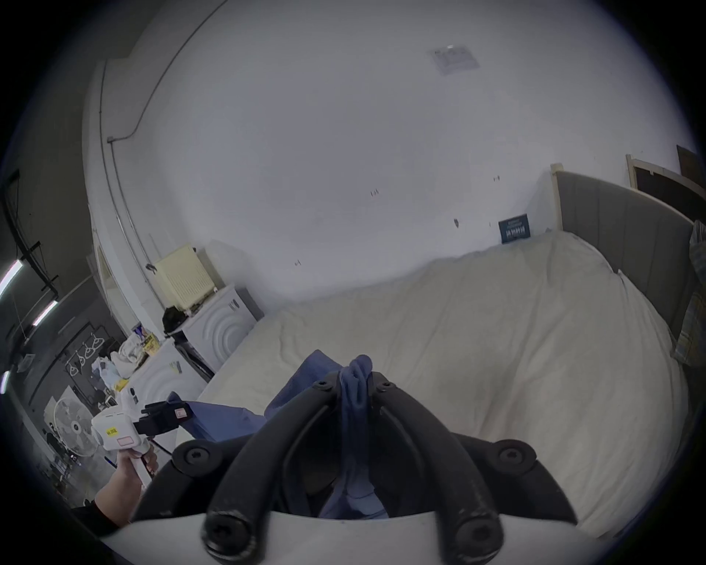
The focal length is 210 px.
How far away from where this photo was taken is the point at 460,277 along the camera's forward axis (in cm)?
82.6

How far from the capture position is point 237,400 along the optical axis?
734 millimetres

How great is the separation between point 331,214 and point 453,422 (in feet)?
3.514

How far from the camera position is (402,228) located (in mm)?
1043

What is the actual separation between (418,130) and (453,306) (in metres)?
0.794

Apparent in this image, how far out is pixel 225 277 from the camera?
5.414 feet

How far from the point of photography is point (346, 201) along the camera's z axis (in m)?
1.049

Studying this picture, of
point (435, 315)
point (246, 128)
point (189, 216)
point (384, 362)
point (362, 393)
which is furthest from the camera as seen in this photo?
point (189, 216)

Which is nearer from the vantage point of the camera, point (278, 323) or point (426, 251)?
point (426, 251)

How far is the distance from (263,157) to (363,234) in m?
0.760

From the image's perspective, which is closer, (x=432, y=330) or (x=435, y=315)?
(x=432, y=330)

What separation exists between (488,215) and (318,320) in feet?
3.376

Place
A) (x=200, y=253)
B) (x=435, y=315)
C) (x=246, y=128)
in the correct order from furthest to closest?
(x=200, y=253)
(x=246, y=128)
(x=435, y=315)

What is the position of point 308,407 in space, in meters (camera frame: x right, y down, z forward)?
(-0.018, 0.050, 0.074)

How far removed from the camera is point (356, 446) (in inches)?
3.13

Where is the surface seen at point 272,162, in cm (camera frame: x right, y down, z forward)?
(-46.8, -70.1, 102.7)

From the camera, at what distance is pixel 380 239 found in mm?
1104

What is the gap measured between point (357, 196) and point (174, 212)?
5.916ft

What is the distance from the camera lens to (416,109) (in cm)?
71.7

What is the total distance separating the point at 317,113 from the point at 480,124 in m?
0.805

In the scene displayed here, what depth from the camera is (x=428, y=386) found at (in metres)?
0.486

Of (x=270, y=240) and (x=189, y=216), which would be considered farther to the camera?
(x=189, y=216)

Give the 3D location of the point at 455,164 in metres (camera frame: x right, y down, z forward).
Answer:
(0.483, -0.553, 0.805)
